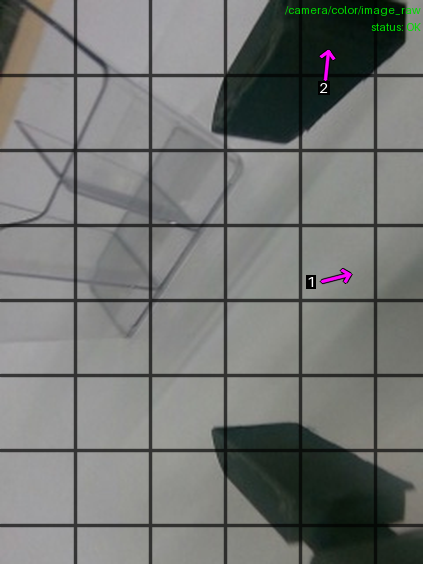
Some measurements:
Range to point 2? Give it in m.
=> 0.072 m
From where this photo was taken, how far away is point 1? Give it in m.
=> 0.162 m
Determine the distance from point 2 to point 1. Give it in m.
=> 0.105 m
